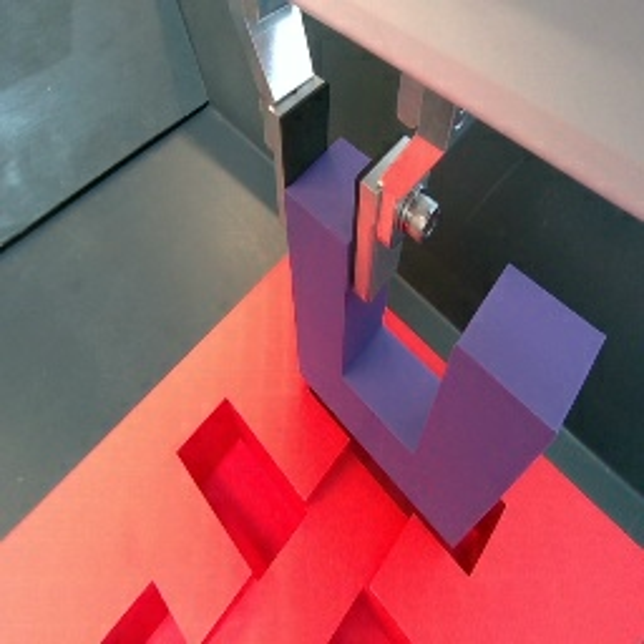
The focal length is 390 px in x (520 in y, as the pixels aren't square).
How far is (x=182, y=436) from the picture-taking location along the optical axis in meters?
0.208

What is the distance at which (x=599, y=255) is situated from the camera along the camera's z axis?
221 mm

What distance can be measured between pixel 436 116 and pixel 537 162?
0.163 metres

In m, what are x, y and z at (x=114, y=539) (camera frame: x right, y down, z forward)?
(-0.096, 0.078, 0.186)

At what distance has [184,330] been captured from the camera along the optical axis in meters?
0.300

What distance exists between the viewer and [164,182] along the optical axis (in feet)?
1.214

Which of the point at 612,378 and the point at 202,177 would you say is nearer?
the point at 612,378

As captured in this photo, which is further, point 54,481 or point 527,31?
point 54,481

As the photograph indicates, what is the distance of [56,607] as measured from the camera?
0.174m

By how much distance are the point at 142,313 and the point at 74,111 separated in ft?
0.564

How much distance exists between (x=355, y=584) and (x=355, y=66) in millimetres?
259

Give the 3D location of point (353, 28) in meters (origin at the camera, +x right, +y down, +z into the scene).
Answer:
(0.008, -0.047, 0.083)

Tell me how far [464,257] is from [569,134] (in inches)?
8.80

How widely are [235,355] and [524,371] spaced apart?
0.161 m

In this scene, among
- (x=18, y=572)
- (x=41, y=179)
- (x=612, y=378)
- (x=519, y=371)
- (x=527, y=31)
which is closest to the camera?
(x=527, y=31)

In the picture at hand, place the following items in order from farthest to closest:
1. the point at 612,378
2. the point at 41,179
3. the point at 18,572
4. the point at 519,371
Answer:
the point at 41,179 → the point at 612,378 → the point at 18,572 → the point at 519,371

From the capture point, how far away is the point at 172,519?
0.622ft

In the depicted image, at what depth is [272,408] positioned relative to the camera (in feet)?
0.702

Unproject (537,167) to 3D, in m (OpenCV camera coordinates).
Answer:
(0.131, -0.068, 0.229)

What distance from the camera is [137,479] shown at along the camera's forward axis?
198 mm

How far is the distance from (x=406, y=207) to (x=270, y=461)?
137 millimetres

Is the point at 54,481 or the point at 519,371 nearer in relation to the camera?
the point at 519,371

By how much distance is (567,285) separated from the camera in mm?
237
